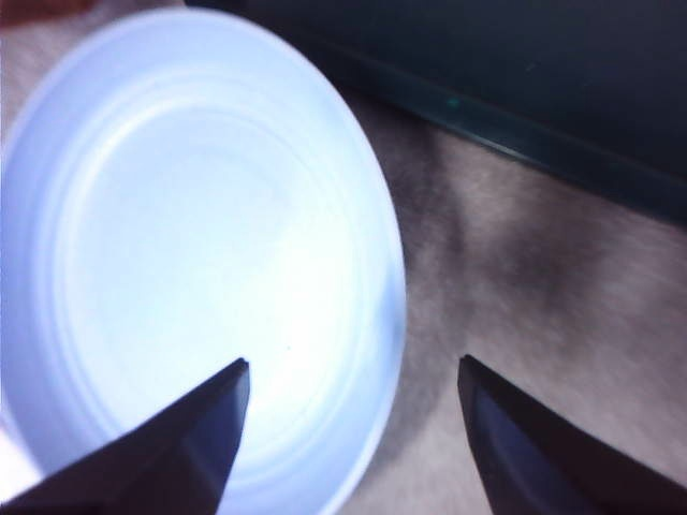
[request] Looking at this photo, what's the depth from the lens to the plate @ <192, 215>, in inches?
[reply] 7.6 inches
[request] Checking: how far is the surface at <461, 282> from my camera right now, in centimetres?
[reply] 15.1 centimetres
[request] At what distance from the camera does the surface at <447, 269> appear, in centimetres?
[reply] 15.3 centimetres
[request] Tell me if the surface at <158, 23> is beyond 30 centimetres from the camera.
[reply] No
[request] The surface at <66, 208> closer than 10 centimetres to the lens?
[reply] No
